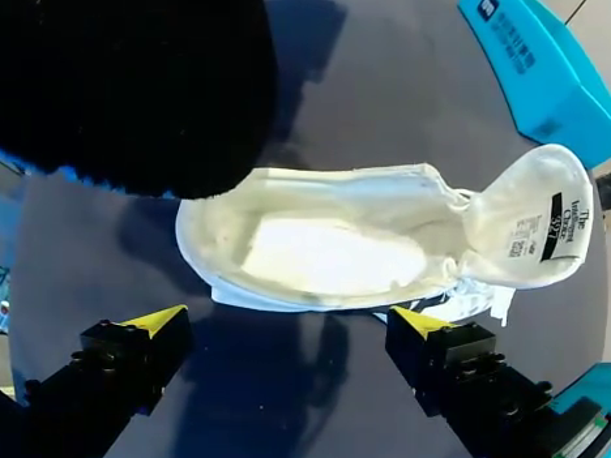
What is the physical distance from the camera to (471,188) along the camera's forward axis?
264mm

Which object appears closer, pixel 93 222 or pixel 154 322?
pixel 154 322

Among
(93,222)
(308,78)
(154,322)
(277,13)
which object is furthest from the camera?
(277,13)

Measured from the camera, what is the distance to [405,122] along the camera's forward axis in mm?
269

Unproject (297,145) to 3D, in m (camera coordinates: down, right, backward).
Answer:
(-0.076, -0.007, -0.244)

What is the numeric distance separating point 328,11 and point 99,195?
14.96 inches

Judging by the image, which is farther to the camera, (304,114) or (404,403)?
(304,114)

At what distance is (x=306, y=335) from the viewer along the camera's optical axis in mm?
208

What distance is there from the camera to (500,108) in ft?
1.013

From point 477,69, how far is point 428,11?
15.7cm

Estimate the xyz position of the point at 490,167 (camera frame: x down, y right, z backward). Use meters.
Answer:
(-0.070, 0.227, -0.275)

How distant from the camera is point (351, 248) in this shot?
0.700 feet

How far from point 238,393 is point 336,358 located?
8.5cm

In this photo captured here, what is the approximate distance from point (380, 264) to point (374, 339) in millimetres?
65

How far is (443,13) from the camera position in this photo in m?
0.360

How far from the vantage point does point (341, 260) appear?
21.1 cm

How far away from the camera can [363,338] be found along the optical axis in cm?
21.3

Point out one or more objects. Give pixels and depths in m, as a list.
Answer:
- shoe (330, 242): 0.211 m
